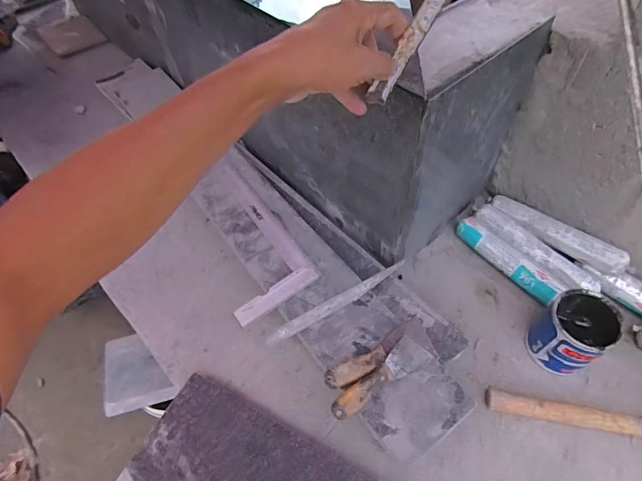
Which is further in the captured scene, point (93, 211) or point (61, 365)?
point (61, 365)

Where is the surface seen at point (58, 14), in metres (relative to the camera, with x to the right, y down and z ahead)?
(-0.998, -0.862, 1.540)

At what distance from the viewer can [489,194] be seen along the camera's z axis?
0.909 meters

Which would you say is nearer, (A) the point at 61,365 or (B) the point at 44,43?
(B) the point at 44,43

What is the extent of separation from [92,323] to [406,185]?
1.538 meters

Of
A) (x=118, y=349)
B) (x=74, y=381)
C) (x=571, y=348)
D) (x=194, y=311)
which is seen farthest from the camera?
(x=74, y=381)

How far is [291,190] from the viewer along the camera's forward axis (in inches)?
35.48

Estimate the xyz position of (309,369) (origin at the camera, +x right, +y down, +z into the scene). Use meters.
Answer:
(-0.020, 0.230, 0.722)

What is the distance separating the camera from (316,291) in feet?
2.367

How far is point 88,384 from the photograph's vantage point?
1.583 metres

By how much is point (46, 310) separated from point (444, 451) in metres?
0.608

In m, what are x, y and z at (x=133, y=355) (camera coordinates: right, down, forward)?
(-0.545, 0.333, 1.175)

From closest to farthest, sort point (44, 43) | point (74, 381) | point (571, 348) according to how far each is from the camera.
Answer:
point (571, 348), point (44, 43), point (74, 381)

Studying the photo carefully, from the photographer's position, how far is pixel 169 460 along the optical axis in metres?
0.637

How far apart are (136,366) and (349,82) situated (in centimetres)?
110.1

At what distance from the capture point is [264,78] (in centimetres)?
30.9

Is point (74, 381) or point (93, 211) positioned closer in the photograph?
point (93, 211)

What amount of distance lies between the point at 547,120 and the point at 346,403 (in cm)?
59.8

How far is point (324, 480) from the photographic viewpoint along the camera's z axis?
0.607m

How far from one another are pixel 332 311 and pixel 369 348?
91 millimetres

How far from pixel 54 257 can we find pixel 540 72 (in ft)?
2.427

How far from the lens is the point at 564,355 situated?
0.643 m

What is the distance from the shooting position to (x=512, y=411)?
64.9 cm
